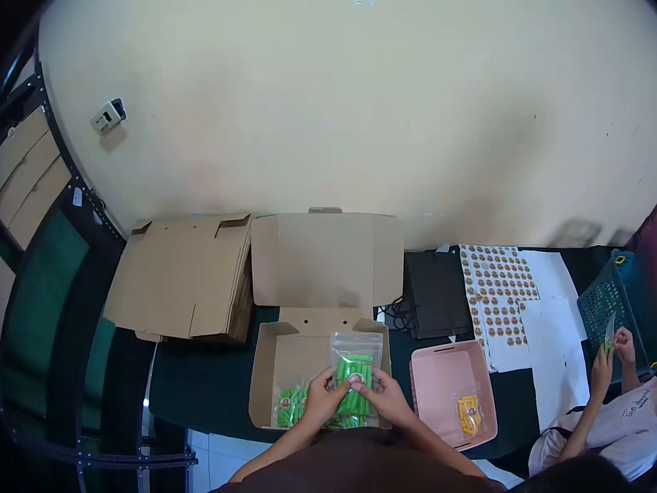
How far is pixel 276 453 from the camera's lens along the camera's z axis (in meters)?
0.321

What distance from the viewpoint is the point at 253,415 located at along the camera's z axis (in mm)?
529

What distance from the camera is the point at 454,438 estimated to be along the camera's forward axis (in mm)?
491

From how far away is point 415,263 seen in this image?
0.859 metres

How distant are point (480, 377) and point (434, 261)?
447mm

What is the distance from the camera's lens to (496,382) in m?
0.554

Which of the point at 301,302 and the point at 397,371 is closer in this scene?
the point at 397,371

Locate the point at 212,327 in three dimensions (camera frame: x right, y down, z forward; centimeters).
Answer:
(-26.9, 18.2, 51.3)

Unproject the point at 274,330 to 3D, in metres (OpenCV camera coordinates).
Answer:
(-0.162, 0.246, 0.706)

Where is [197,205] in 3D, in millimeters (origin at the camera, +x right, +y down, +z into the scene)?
(-425, -131, 730)

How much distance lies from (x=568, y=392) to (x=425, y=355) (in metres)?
0.609

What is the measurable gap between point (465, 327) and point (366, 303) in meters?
0.334

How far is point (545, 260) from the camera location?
0.842 m

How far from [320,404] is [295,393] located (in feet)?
0.859

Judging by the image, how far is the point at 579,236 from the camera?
0.796 m

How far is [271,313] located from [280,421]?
1.150 ft

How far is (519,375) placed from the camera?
555 millimetres

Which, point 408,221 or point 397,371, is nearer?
point 397,371

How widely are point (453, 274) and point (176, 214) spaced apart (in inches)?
39.09

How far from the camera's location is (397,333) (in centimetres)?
71.3
